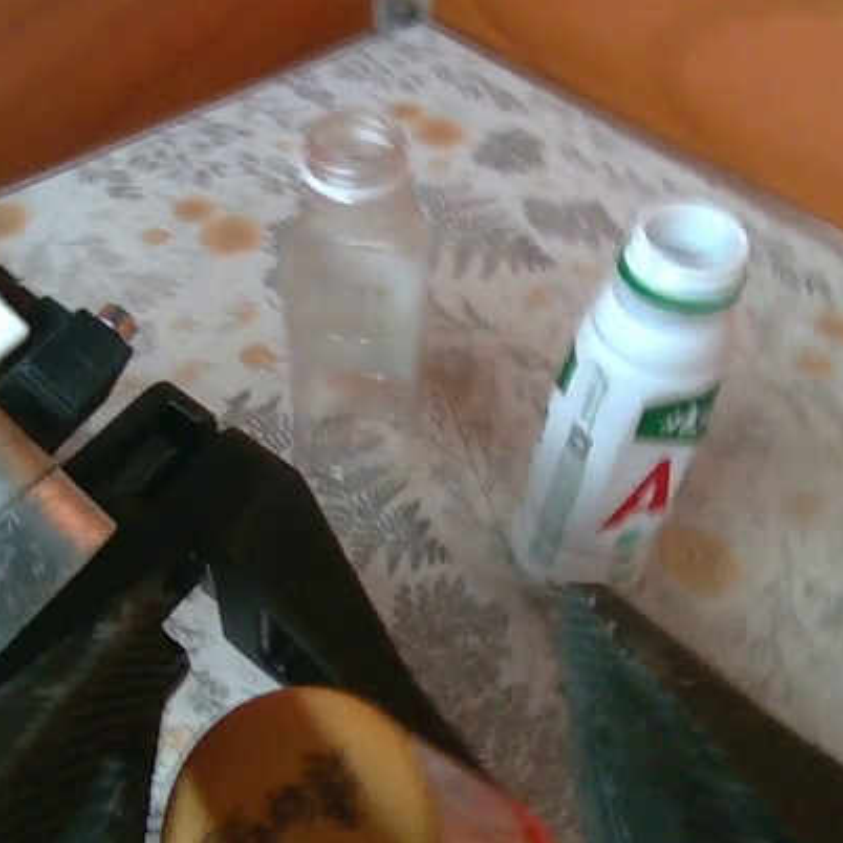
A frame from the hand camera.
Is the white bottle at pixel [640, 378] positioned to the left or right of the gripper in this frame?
right
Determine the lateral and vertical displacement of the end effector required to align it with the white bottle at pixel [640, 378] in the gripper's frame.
0.097 m right and 0.061 m down
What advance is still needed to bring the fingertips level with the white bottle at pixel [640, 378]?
0.173 m
